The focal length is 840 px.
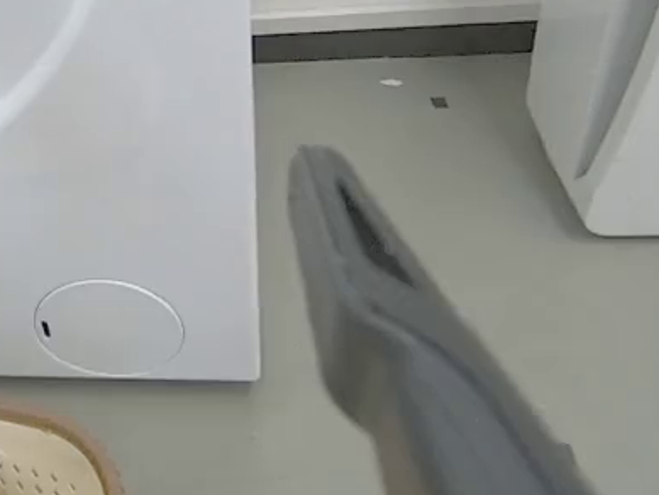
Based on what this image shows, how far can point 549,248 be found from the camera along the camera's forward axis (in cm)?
84.8

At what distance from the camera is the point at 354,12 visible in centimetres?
102.5

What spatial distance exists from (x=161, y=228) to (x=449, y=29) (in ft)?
2.002

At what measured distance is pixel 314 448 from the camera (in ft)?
2.229

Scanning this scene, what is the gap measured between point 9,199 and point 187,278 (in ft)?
0.453

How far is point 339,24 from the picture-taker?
3.368 feet

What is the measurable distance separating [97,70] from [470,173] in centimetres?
53.2

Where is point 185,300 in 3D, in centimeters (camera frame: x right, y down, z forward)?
(-10.3, 3.9, 60.9)

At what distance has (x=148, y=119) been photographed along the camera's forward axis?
0.492m

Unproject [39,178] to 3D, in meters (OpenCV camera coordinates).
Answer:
(-0.185, -0.042, 0.517)

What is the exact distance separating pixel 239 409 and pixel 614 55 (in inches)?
16.54

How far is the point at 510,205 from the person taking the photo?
2.914 feet

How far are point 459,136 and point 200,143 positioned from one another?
0.511 meters

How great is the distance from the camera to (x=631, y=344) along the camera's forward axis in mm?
771

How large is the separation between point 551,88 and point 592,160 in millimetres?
98

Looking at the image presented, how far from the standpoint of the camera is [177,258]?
1.896 feet

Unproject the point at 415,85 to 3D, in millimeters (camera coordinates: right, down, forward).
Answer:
(100, -195, 1037)

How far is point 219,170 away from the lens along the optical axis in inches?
20.71
